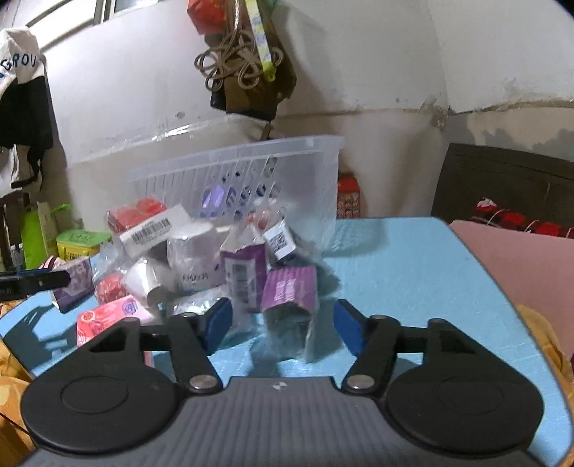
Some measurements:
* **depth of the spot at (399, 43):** 34 in
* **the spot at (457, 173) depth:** 37 in
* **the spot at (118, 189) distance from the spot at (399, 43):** 55 in
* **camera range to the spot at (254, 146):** 9 in
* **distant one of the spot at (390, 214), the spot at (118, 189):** the spot at (390, 214)
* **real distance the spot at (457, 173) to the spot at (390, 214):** 14 in
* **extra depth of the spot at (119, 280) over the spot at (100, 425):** 7 in
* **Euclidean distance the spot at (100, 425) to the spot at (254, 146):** 9 in
